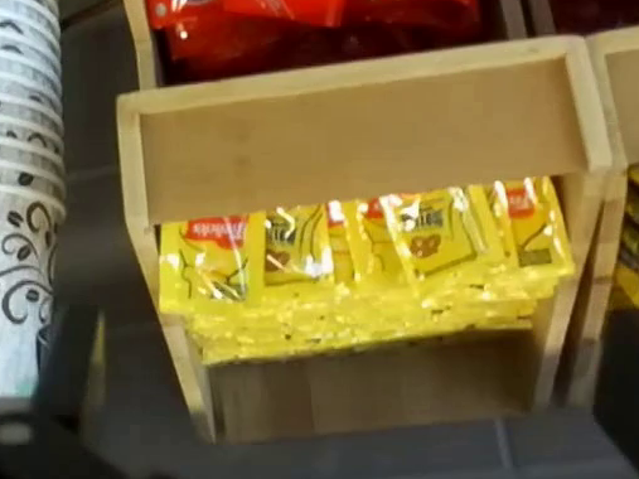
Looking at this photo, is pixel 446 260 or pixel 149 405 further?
pixel 149 405

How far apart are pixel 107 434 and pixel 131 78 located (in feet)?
0.700

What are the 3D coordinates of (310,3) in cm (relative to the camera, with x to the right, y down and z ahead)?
(-0.4, -9.4, 37.2)

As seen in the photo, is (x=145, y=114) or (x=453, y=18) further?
(x=453, y=18)

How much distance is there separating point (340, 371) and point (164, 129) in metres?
0.175

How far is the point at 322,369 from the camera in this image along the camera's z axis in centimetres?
45.4

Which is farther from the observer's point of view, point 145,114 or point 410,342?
point 410,342

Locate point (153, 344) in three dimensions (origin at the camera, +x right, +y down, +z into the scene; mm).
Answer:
(-94, 60, 517)

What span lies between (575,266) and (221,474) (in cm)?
22.9

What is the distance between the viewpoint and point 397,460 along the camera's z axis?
0.491 metres

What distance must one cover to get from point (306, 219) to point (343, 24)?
92 millimetres

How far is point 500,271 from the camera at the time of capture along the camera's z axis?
35.9 cm

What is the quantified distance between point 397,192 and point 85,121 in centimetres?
29.3

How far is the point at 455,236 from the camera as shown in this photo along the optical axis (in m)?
0.348

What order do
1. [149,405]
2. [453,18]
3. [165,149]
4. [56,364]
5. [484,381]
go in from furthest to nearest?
[149,405] > [484,381] > [453,18] > [165,149] > [56,364]

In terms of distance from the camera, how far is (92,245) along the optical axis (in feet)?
1.764

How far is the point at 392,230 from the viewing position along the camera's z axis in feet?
1.134

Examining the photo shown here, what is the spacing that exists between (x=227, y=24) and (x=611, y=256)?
18.0 cm

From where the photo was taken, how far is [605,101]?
33.3 cm

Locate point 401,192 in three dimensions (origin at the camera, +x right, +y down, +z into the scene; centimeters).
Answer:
(2.7, -1.6, 32.7)

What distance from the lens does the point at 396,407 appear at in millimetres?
450

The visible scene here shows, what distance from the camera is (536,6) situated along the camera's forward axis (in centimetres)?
40.5

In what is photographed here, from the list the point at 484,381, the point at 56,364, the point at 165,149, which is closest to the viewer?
the point at 56,364
